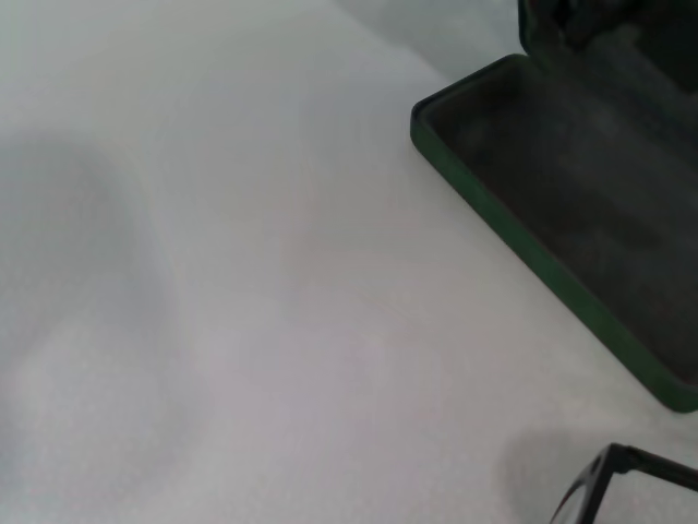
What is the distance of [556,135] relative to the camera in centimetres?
26.5

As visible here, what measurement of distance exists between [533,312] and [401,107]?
109mm

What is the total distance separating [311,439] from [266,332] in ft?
0.14

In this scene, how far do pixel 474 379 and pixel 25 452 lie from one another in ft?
0.49

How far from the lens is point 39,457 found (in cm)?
21.4

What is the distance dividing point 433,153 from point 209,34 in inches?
4.95

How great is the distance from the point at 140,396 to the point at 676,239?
7.74 inches

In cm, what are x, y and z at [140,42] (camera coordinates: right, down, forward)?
(-10.0, -10.3, 30.9)

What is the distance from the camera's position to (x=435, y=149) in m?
0.27

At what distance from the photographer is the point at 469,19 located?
31.6 cm

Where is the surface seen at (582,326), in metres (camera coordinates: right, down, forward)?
(0.081, 0.023, 0.236)

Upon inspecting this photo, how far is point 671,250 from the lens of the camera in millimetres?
239

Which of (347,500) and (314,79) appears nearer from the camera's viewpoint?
(347,500)

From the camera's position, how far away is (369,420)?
0.720ft

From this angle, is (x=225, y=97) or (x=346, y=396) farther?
(x=225, y=97)

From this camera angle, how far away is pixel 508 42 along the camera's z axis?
309mm

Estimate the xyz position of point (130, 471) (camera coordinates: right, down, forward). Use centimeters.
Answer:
(-7.2, 6.6, 21.2)

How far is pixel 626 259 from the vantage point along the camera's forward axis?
237 millimetres

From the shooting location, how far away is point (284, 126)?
284mm

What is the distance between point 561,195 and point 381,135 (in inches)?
3.10
